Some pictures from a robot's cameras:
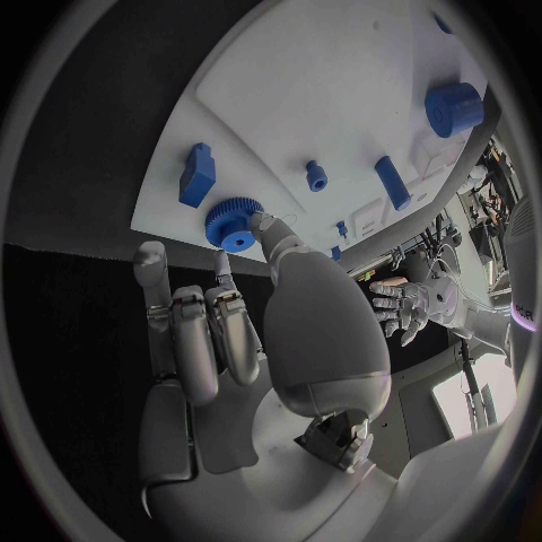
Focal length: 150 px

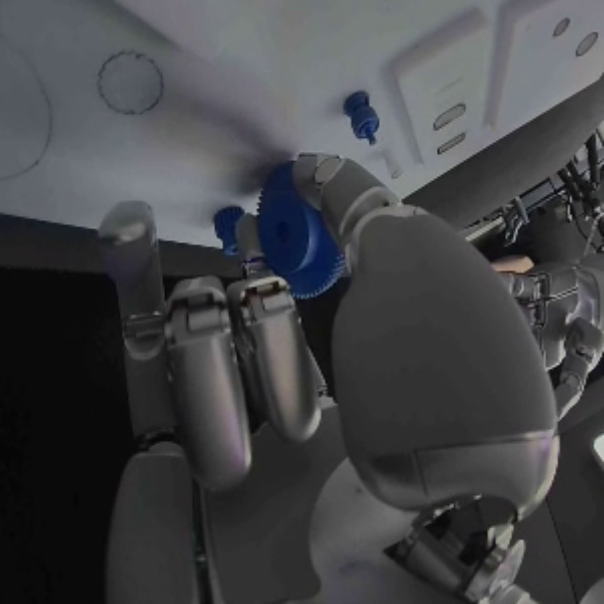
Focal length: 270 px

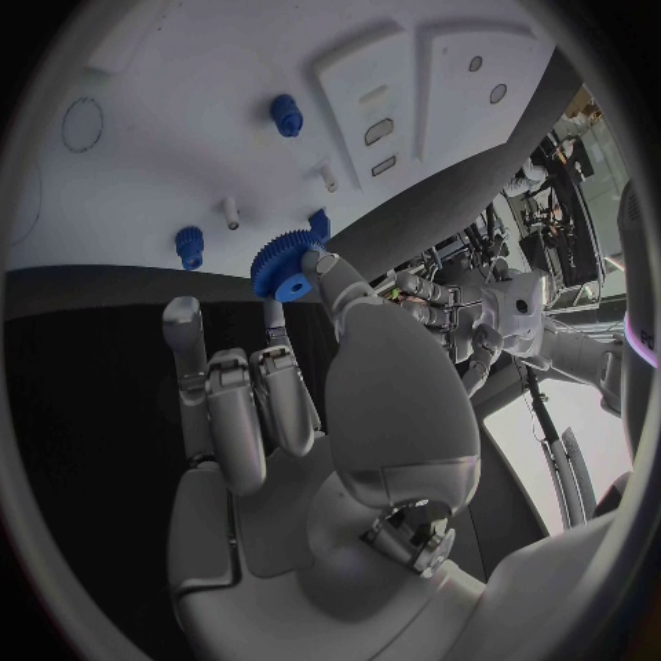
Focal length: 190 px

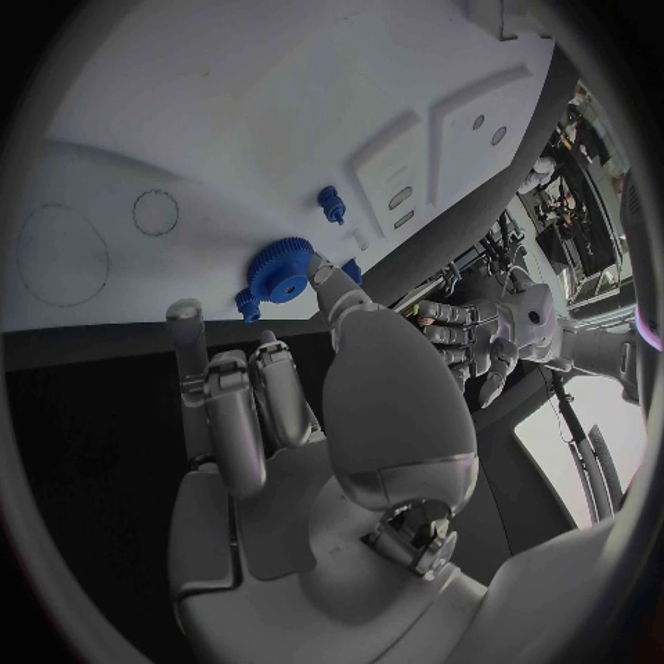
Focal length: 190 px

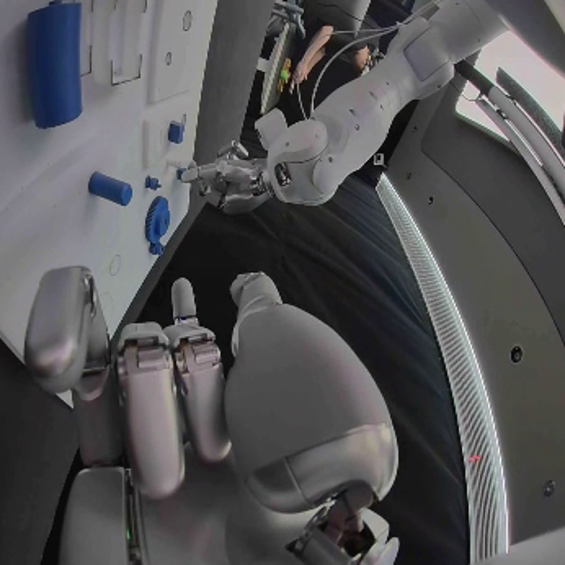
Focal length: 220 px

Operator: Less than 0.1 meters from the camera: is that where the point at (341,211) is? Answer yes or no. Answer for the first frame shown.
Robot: No
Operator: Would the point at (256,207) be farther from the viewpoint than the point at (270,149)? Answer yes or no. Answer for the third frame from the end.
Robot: Yes
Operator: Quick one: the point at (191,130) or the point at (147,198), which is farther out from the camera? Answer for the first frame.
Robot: The point at (147,198)
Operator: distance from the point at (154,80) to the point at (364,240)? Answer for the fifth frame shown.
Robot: 1.699 meters
